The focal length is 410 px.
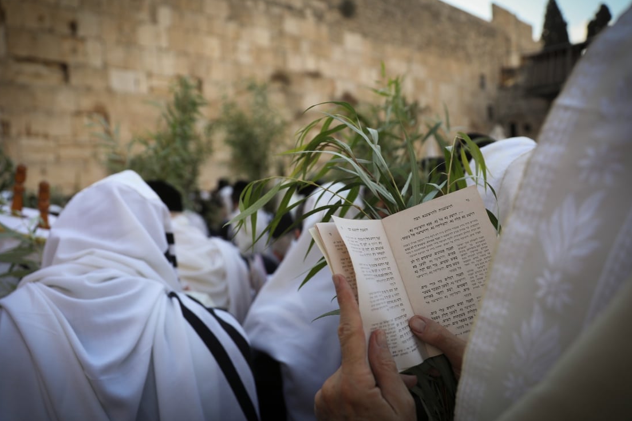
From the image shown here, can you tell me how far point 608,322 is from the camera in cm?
53

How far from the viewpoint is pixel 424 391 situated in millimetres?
1033

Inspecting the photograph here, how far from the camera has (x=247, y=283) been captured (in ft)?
11.1

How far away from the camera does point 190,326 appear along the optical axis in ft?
5.83

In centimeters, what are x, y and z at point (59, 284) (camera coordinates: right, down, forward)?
(-102, 29, 163)

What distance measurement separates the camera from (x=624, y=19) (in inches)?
23.4

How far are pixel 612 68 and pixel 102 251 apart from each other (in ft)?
6.13

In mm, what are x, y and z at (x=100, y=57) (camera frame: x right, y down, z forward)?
(-3787, -2686, 7156)

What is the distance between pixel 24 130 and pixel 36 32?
160cm

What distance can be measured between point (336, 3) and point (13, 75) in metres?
7.46

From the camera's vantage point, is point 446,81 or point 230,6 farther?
point 446,81

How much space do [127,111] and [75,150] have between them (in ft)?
3.82

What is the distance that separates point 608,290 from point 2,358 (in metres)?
1.71

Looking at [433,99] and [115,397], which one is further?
[433,99]

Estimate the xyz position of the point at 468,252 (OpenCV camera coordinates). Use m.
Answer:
(0.35, 0.10, 0.97)

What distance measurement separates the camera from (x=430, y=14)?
12812 mm

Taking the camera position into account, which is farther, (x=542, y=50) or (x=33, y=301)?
(x=542, y=50)

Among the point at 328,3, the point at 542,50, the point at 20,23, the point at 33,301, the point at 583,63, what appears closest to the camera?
the point at 583,63

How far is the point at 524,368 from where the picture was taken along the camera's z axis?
2.13ft

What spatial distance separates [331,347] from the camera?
6.04 feet

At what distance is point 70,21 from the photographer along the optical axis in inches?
270

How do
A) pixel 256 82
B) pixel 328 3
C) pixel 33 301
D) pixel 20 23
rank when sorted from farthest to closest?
pixel 328 3 → pixel 256 82 → pixel 20 23 → pixel 33 301

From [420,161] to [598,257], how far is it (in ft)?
6.51
